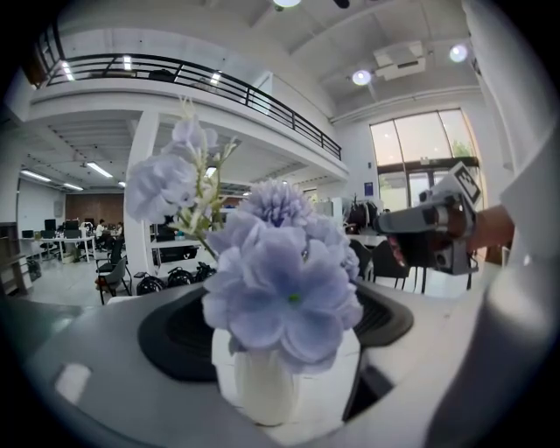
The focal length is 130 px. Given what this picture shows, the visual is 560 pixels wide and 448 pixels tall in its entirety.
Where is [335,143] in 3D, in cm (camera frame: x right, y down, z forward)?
(197.6, -282.6, 424.7)

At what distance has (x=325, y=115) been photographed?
4109 millimetres

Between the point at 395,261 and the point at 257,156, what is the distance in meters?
3.631

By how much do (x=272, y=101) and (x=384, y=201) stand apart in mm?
4526

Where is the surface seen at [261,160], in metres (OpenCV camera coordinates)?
(-0.597, -1.741, 3.645)

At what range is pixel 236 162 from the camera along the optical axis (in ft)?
11.760

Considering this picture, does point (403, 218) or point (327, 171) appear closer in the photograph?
point (403, 218)

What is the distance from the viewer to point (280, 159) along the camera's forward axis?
3.669m

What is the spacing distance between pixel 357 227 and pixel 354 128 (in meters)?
3.888

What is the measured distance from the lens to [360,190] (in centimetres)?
424.6

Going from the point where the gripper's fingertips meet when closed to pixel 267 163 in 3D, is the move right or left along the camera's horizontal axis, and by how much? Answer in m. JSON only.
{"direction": "left", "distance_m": 0.449}

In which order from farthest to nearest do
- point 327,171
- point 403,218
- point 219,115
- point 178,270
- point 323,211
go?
point 323,211, point 327,171, point 219,115, point 178,270, point 403,218

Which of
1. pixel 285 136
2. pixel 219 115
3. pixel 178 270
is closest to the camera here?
pixel 178 270

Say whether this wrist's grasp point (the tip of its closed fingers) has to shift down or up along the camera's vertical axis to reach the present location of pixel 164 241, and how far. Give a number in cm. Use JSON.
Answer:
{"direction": "down", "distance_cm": 22.2}

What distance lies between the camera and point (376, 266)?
48.29 inches

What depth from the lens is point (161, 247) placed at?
1220mm

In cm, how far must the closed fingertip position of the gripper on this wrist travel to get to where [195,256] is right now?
355.7

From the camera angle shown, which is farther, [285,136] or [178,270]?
[285,136]

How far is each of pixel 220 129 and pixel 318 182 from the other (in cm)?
447.1

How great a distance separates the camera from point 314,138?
348.8cm

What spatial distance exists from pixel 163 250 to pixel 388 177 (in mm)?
6352

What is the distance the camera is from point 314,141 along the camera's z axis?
3.542 metres

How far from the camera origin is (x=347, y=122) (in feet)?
14.056

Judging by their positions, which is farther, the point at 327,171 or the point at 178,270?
the point at 327,171

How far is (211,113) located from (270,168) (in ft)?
9.814

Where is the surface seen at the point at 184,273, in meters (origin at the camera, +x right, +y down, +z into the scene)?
(-1.109, 0.611, 1.243)

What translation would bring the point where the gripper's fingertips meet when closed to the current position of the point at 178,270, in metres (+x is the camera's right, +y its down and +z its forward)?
(-1.164, 0.516, 1.089)
